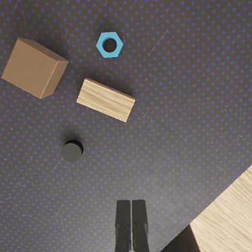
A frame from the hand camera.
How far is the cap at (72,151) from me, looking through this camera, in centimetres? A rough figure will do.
Approximately 29 cm.
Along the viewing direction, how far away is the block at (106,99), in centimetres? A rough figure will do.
27 cm, roughly.
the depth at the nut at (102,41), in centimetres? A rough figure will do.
That's 26 cm.
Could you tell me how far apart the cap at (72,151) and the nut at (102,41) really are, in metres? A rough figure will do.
Close to 0.13 m.
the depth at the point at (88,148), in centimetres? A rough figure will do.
Its depth is about 30 cm.
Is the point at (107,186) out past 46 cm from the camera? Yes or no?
No
